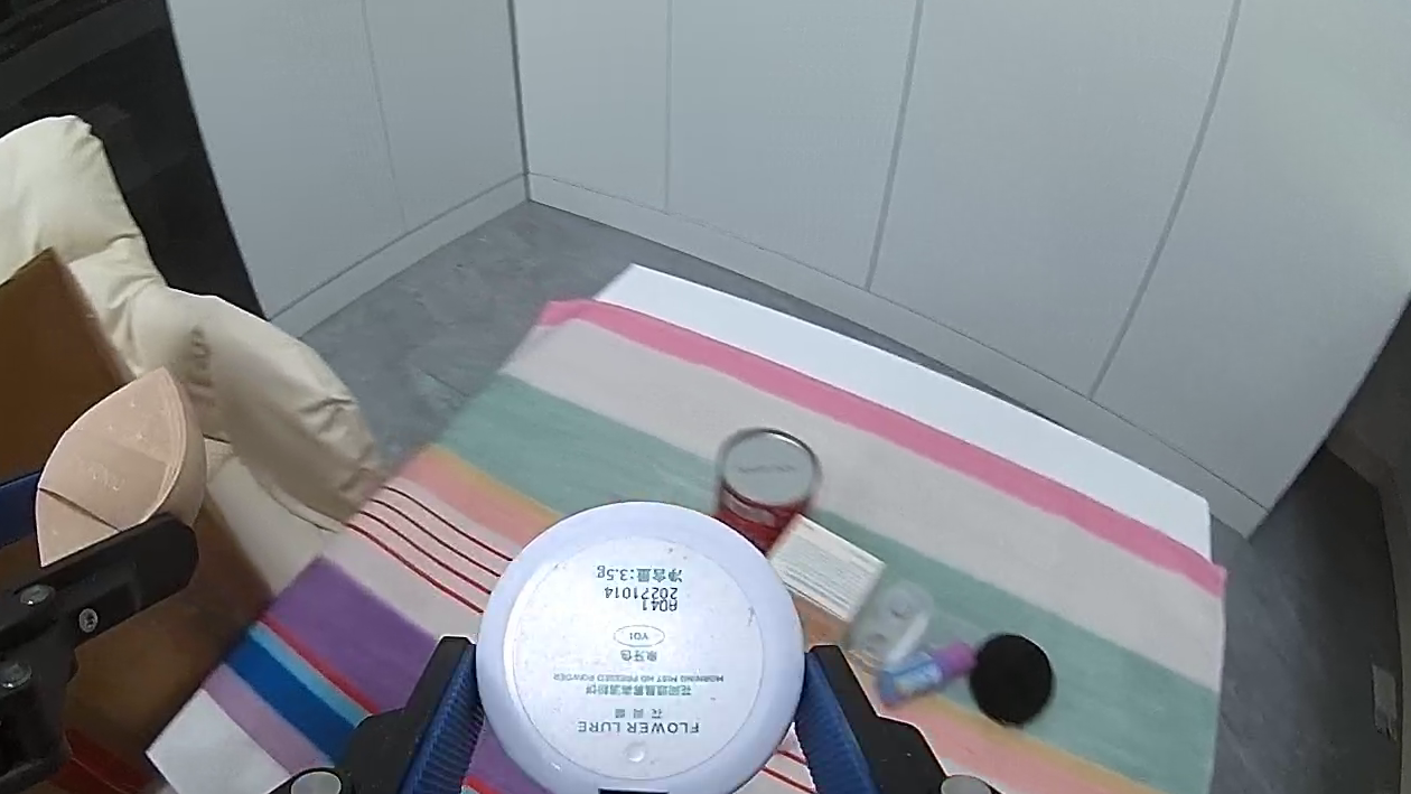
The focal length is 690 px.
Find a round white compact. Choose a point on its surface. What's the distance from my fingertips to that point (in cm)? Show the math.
Where the fingertips would meet: at (639, 669), depth ~ 12.9 cm
Round white compact: at (636, 659), depth ~ 10.9 cm
Ahead = object depth - fingertip depth = 10.9 - 12.9 = -2.0 cm
Right of the fingertips ~ -0.1 cm
Down from the fingertips ~ -0.7 cm
Straight-line distance = sqrt(ahead**2 + right**2 + down**2) = sqrt((-2.0)**2 + (-0.1)**2 + (-0.7)**2) = 2.1 cm
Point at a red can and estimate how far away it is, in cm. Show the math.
Location: (771, 485)
Edge pixels: (718, 450), (805, 513)
Apparent size = sqrt((805 - 718)**2 + (513 - 450)**2) = 107 px
Actual size ~ 5.8 cm
Distance from the camera = focal length * actual size / apparent size = 690 * 5.8 / 107 = 37.4 cm
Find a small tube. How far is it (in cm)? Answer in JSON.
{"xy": [933, 666], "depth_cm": 33.0}
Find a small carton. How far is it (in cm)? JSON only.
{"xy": [827, 571], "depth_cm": 33.2}
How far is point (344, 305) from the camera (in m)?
1.369
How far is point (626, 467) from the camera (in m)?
0.445
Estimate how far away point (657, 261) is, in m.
1.439
